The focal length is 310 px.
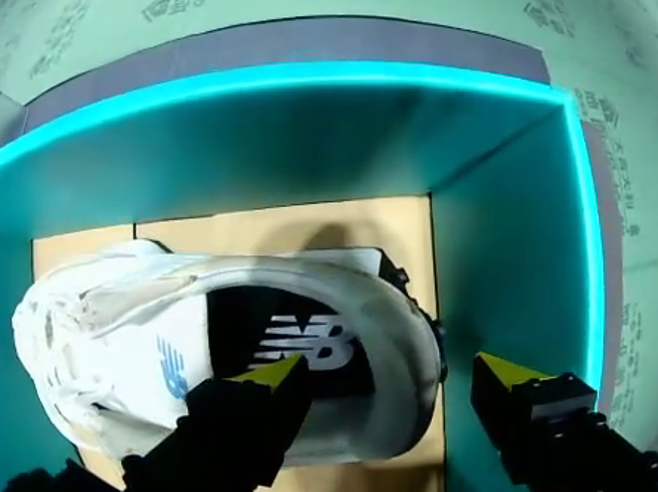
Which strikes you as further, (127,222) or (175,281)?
(127,222)

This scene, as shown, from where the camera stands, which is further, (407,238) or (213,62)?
(213,62)

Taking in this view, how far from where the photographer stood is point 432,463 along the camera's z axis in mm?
191

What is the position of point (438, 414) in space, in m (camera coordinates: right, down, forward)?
(0.074, 0.123, 0.194)

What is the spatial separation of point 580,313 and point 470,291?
0.078 metres

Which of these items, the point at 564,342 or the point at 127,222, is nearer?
the point at 564,342

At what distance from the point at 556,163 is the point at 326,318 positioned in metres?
0.118

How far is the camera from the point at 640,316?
97.7cm

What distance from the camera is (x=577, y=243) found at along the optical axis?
6.8 centimetres

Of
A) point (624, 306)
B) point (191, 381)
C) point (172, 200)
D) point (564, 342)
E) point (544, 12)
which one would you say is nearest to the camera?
point (564, 342)

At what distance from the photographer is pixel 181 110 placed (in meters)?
0.069

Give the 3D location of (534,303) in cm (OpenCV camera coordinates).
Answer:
(7.1, 2.1, 9.1)

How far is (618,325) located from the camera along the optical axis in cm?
20.5

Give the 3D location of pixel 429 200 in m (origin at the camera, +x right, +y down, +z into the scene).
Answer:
(0.066, -0.031, 0.199)

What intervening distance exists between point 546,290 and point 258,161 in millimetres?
112

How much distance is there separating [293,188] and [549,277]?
0.395ft

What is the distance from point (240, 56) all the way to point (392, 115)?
47.30 inches

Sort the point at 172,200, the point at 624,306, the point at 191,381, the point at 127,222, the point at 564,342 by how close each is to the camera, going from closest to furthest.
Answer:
the point at 564,342, the point at 191,381, the point at 172,200, the point at 127,222, the point at 624,306

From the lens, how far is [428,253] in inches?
7.78

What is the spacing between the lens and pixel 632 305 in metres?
0.981

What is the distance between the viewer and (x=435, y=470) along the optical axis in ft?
0.627

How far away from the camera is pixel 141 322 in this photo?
109 millimetres

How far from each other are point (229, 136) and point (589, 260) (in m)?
0.111
